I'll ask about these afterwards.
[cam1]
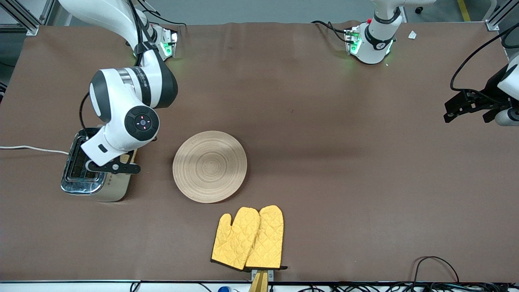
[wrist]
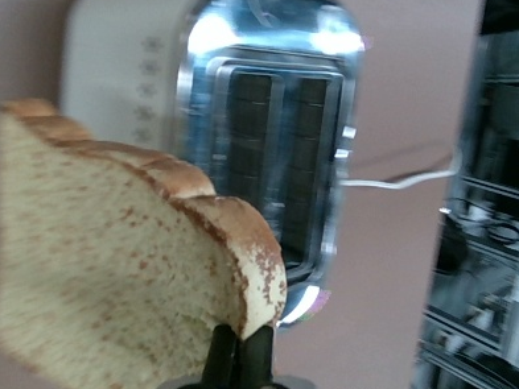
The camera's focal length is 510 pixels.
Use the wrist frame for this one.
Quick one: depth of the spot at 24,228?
18.9 cm
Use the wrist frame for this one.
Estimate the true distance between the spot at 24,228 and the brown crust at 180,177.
6.9 cm
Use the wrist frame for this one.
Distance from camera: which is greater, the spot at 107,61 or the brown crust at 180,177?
The spot at 107,61
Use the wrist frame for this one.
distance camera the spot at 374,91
66.2 cm
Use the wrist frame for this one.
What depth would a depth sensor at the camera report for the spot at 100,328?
18.2 cm
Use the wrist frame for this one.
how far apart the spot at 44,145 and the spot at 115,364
7.9 cm
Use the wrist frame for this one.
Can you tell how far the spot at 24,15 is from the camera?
36.9 cm
